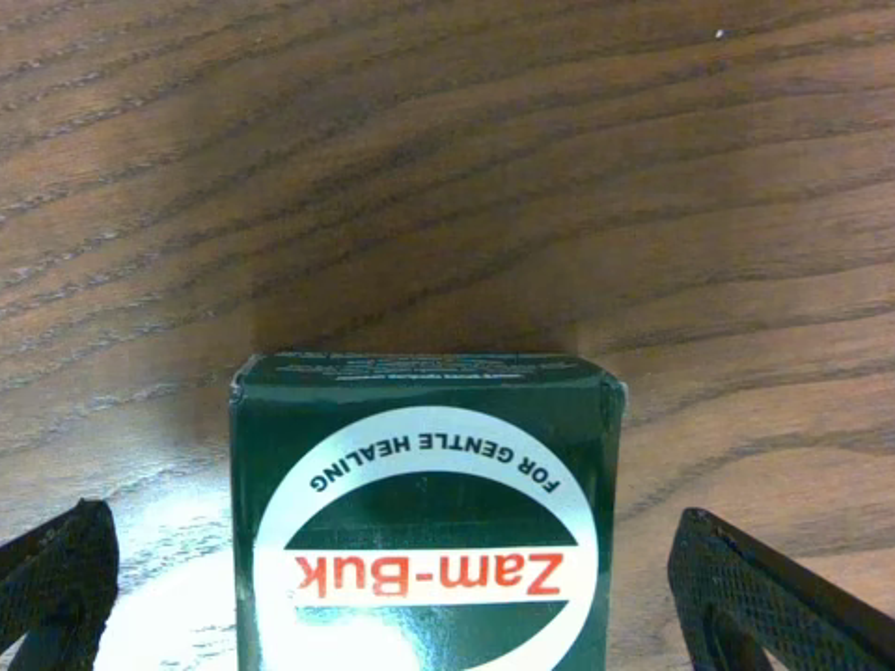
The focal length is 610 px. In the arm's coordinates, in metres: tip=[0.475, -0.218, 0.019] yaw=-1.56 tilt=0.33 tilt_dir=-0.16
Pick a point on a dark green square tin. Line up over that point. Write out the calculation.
Dark green square tin: at (424, 465)
Where the gripper would land: (390, 555)
Offset right in the picture ≈ 0.005 m
Offset up in the picture ≈ 0.014 m
Picture right, in the arm's axes = (cos(yaw), sin(yaw)) = (cos(-1.56), sin(-1.56)) = (0.011, -1.000)
Picture up, in the arm's axes = (-sin(yaw), cos(yaw)) = (1.000, 0.011)
Move = offset right × picture right + offset up × picture up = 0.005 × (0.011, -1.000) + 0.014 × (1.000, 0.011) = (0.014, -0.005) m
New position = tip + move = (0.475, -0.218) + (0.014, -0.005) = (0.489, -0.223) m
Length of the move = √(0.014² + (-0.005)²) = 0.015 m
Lined up already (within 0.02 m)? 0.015 < 0.02, so yes
